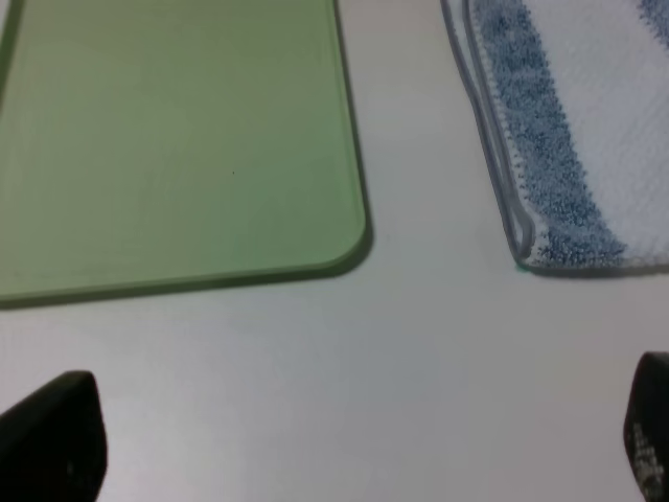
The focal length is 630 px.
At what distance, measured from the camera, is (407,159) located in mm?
448

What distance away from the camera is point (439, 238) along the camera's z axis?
413mm

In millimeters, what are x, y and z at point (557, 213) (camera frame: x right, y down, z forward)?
(139, -21, 399)

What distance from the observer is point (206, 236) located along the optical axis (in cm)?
41.5

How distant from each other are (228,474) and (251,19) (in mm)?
360

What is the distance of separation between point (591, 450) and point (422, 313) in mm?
116

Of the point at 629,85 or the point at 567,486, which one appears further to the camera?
the point at 629,85

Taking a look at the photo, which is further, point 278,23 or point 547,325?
point 278,23

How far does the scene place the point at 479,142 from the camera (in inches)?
17.88

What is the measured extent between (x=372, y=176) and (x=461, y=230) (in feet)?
0.24

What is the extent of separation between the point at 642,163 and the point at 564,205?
57 millimetres

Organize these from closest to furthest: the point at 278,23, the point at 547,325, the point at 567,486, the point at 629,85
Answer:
1. the point at 567,486
2. the point at 547,325
3. the point at 629,85
4. the point at 278,23

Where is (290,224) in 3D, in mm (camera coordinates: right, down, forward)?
(-30, -16, 419)

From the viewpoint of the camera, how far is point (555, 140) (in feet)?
1.40

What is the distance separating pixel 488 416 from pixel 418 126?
215mm

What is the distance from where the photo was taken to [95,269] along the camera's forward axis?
0.40 metres

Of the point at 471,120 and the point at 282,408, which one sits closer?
the point at 282,408

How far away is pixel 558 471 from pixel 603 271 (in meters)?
0.13

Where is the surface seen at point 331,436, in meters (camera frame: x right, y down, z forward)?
(-0.002, 0.103, 0.348)

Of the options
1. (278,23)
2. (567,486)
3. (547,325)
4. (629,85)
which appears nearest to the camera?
(567,486)

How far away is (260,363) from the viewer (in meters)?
0.37

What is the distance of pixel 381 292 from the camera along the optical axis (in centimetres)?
39.3

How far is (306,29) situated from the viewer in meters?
0.52
